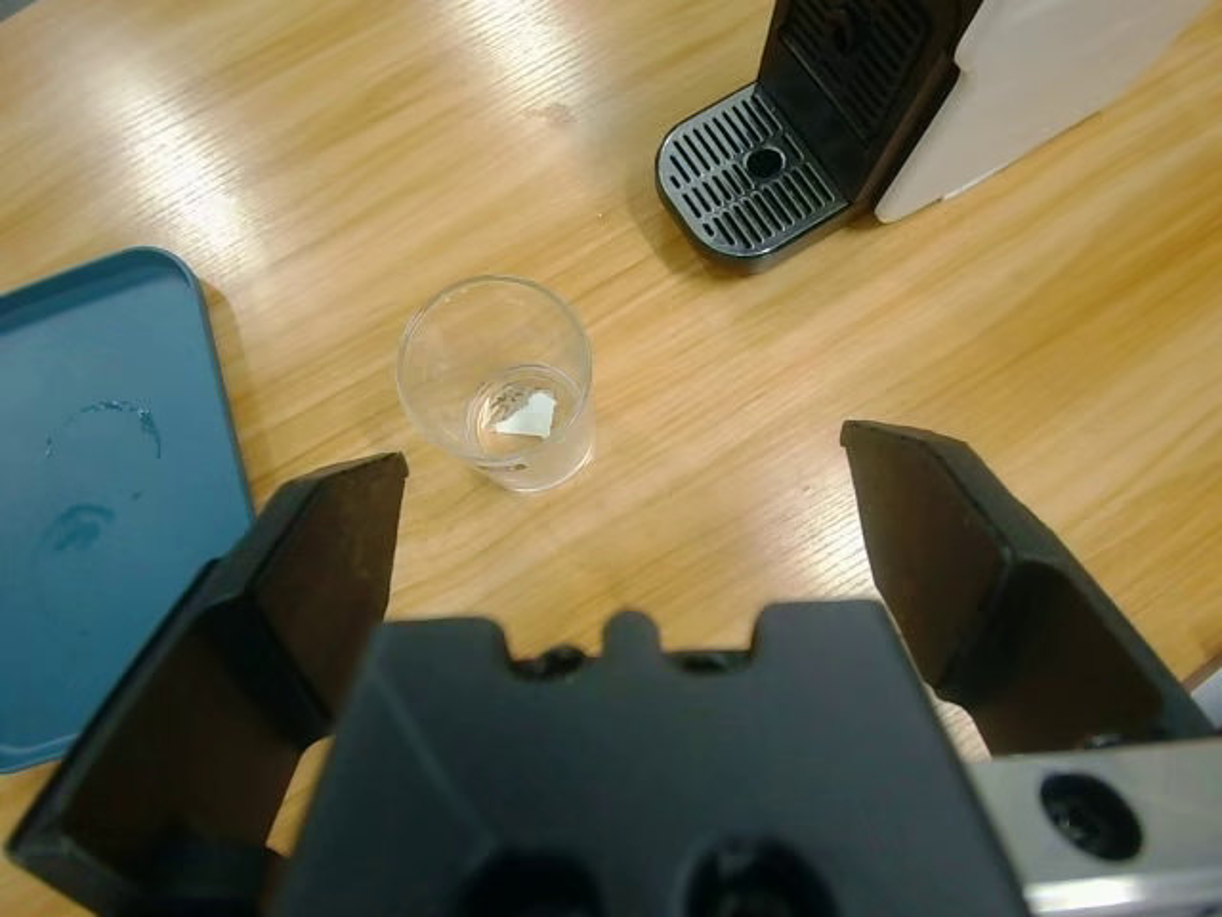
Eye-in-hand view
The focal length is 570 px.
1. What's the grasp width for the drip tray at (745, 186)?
approximately 74mm
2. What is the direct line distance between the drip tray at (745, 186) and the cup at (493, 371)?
approximately 157mm
